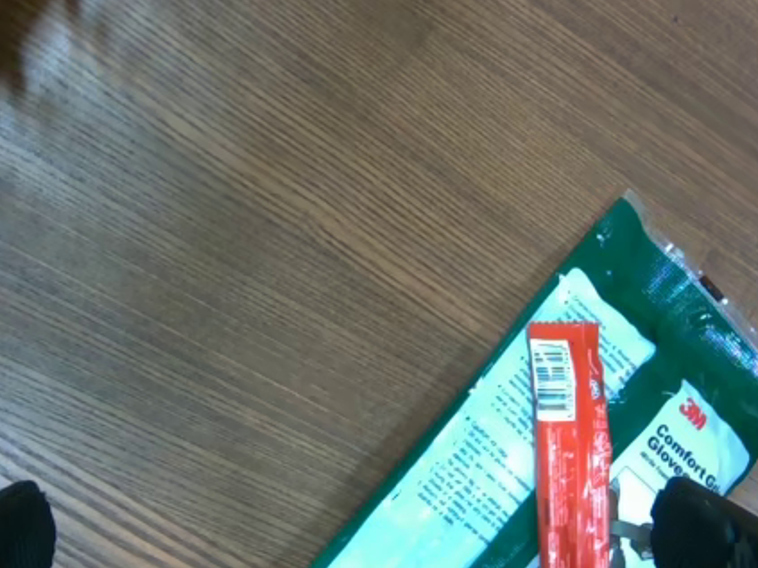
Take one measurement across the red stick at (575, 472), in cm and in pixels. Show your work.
Real span ~ 2.8 cm
Opposite edges: (537, 474), (608, 471)
Span in pixels = sqrt((608 - 537)**2 + (474 - 471)**2) = 71 px
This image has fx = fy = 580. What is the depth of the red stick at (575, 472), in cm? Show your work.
Distance = focal length * real span / span in pixels = 580 * 2.8 / 71 = 22.9 cm
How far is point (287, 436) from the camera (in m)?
0.231
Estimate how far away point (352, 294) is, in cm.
23.4
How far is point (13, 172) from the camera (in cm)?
20.8
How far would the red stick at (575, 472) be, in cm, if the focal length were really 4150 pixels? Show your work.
Distance = focal length * real span / span in pixels = 4150 * 2.8 / 71 = 163.7 cm
